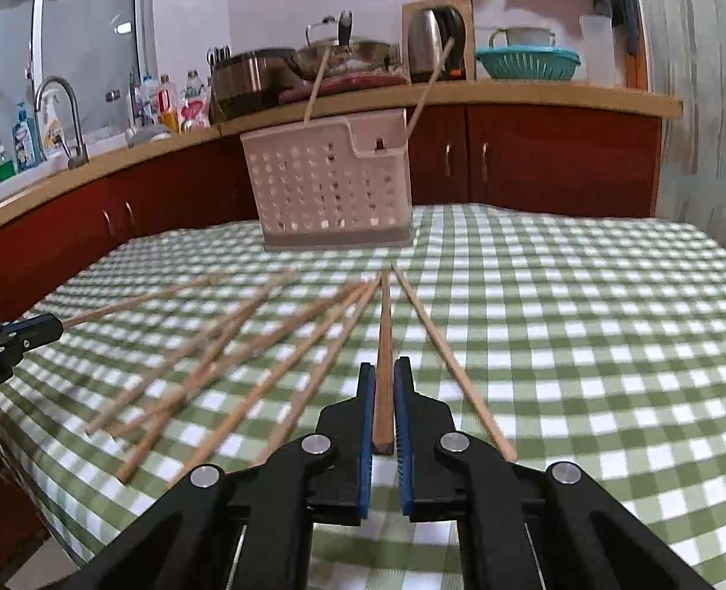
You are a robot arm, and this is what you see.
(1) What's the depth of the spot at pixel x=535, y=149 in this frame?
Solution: 21.9 inches.
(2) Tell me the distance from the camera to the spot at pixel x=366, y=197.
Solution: 14.6 inches.
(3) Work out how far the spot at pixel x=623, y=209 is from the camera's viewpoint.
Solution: 20.4 inches.
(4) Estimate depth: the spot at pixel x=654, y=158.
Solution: 17.2 inches.
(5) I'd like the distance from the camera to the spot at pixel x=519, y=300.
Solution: 10.6 inches.
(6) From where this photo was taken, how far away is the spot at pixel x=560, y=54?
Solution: 24.8 inches.
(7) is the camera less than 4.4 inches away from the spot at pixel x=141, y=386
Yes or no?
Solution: No.
